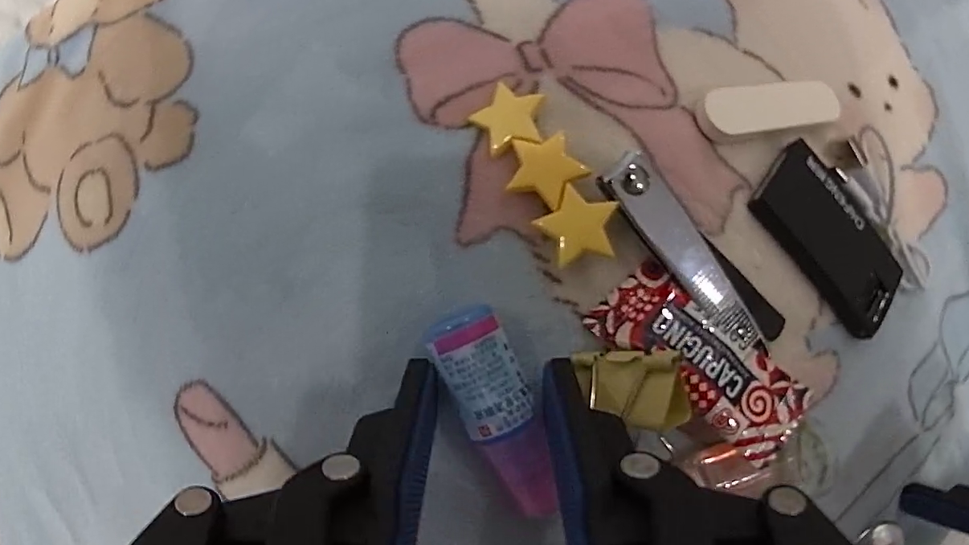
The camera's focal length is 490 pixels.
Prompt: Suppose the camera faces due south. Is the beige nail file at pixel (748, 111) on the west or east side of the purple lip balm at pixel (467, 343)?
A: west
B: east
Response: A

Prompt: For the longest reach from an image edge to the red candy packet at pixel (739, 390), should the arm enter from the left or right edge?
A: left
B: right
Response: A

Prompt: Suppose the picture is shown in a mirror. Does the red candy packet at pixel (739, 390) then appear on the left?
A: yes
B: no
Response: A

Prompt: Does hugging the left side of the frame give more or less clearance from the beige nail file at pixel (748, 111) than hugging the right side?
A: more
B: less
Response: A

